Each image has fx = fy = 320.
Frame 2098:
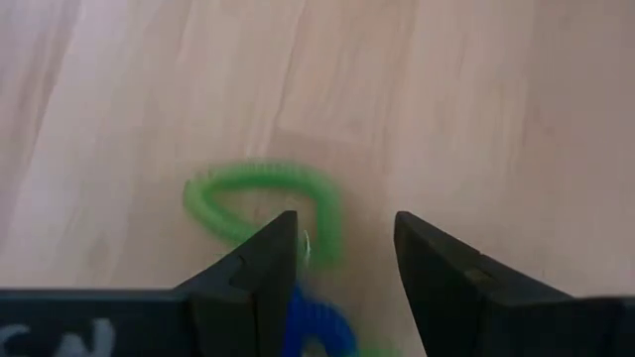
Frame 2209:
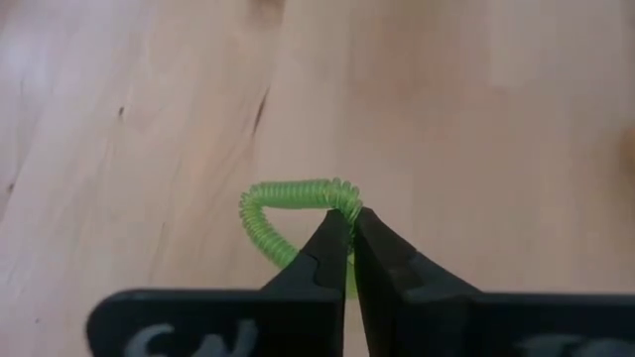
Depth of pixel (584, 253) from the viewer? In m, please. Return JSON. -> {"value_m": 0.183}
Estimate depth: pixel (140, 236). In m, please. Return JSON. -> {"value_m": 0.182}
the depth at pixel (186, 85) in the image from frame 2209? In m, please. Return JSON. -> {"value_m": 0.205}
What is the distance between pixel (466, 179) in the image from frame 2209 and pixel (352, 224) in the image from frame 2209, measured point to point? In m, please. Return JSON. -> {"value_m": 0.125}
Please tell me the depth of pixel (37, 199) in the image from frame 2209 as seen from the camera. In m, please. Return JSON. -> {"value_m": 0.186}
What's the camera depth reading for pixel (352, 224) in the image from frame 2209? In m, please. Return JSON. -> {"value_m": 0.095}
